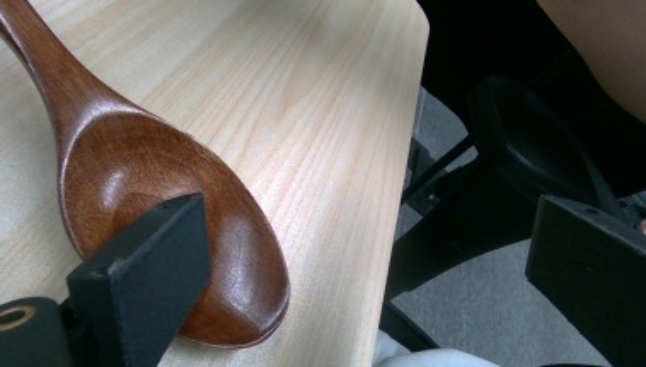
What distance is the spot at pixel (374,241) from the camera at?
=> 14.8 cm
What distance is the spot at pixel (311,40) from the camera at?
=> 18.3 cm
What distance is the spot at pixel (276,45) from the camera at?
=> 16.6 cm
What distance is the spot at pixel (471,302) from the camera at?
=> 116.2 cm
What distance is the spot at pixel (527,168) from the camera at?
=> 22.3 cm
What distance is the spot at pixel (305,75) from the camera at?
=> 16.9 cm
